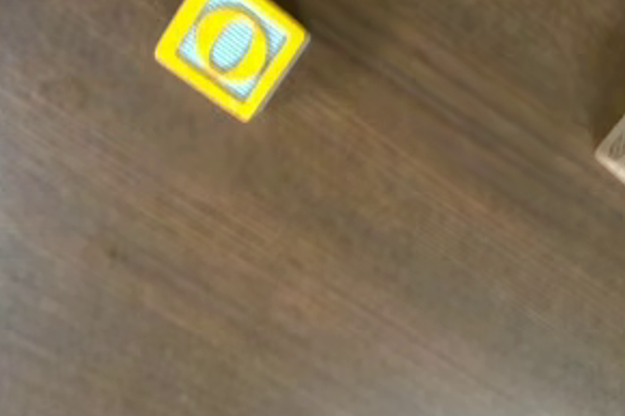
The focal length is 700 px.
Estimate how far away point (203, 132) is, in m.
0.227
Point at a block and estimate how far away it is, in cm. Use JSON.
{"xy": [231, 44], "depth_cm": 19.1}
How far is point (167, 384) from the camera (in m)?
0.255
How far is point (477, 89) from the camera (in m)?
0.230
